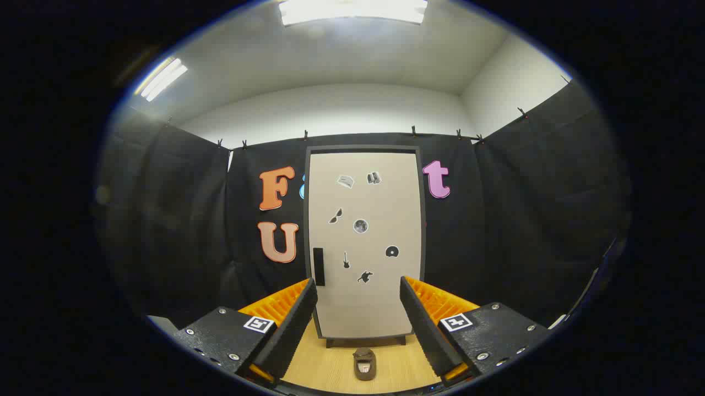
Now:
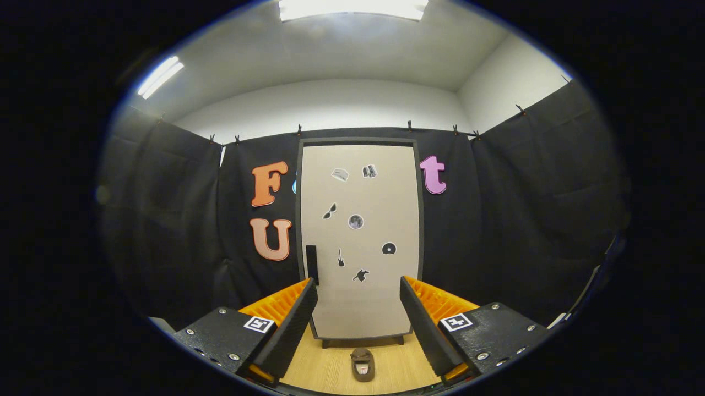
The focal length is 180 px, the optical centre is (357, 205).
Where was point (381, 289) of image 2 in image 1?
[384, 290]
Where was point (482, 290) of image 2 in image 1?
[482, 290]
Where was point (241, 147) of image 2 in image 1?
[248, 151]
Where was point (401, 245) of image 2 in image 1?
[404, 248]
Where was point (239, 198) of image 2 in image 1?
[247, 202]
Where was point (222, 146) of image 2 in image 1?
[230, 151]
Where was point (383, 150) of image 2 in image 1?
[387, 157]
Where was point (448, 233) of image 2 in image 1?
[451, 236]
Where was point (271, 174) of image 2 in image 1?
[278, 179]
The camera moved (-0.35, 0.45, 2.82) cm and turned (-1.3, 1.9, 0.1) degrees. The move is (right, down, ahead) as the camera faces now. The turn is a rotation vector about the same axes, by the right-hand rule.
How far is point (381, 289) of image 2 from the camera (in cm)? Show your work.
Match in image 1: (384, 290)
Lens distortion: too large to triangulate
Depth ≈ 47.3 cm
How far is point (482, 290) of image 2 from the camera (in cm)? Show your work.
Match in image 1: (482, 290)
Lens distortion: too large to triangulate
Depth ≈ 91.0 cm
